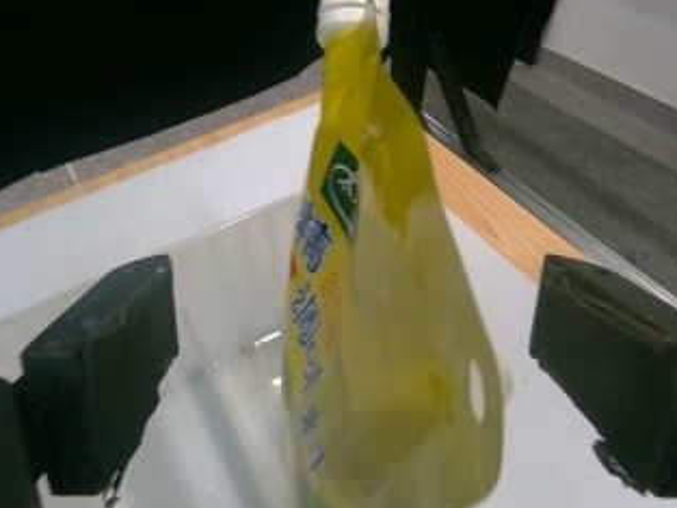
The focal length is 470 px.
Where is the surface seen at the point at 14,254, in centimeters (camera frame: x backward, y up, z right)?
(-32.6, 0.0, -23.5)

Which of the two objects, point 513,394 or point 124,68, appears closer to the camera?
point 513,394

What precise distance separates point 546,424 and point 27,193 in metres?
1.385

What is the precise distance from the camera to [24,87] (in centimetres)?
97.1

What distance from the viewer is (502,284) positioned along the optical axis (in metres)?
0.305

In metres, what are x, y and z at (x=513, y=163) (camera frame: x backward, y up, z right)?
(-1.362, 0.258, 0.496)

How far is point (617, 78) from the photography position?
1.474 meters

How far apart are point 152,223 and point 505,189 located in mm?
1117

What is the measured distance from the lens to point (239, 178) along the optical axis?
14.76 inches

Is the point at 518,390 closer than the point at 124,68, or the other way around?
the point at 518,390

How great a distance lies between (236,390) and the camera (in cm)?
25.7

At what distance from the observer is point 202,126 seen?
1363 mm

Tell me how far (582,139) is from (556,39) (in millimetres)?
390

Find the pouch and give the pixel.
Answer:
(388, 321)

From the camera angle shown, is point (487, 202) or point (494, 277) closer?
point (494, 277)

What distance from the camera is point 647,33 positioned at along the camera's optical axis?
1.340 m

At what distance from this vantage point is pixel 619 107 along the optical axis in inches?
58.95
